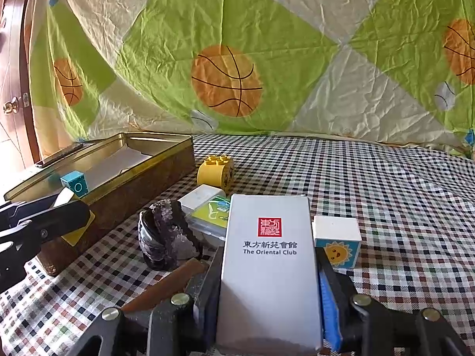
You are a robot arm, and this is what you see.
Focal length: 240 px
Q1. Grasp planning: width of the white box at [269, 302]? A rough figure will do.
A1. 4 cm

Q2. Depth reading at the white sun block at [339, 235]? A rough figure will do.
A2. 18 cm

